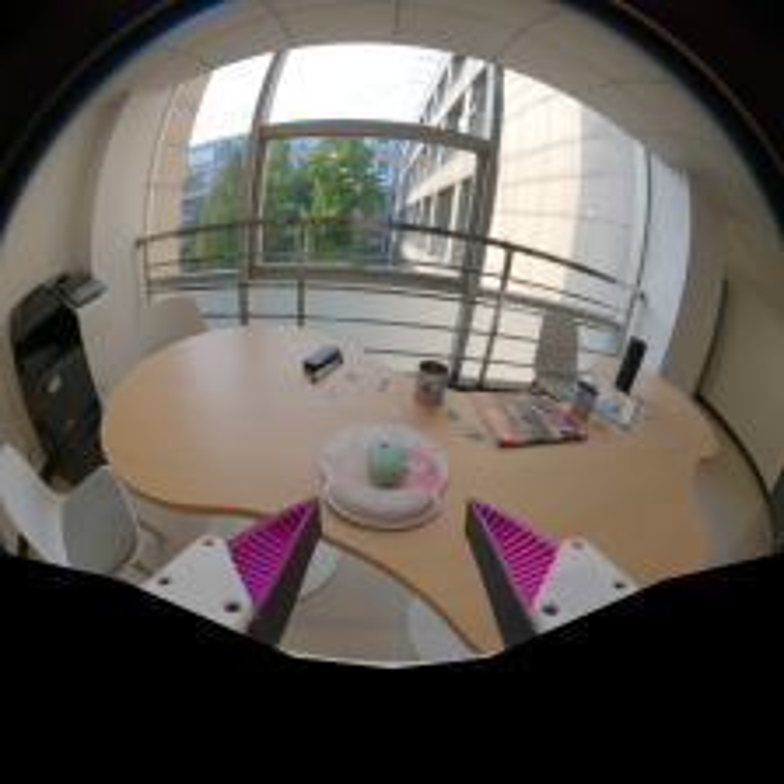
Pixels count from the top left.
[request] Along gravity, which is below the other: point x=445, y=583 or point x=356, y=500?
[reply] point x=445, y=583
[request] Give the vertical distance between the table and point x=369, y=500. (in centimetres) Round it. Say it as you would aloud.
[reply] two centimetres
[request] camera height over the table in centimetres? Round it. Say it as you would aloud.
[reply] thirty-eight centimetres
